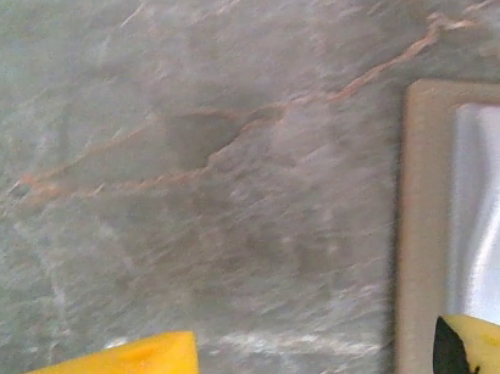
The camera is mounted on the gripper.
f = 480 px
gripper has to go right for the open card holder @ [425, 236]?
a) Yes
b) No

a) Yes

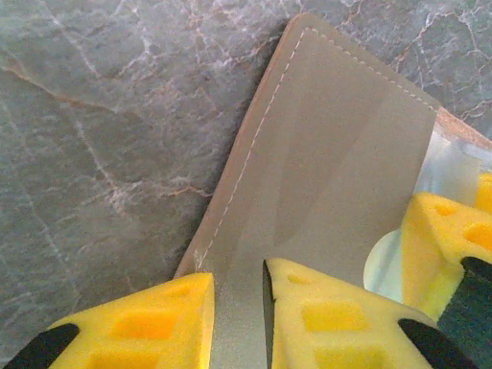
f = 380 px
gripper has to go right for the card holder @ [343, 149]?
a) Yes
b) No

a) Yes

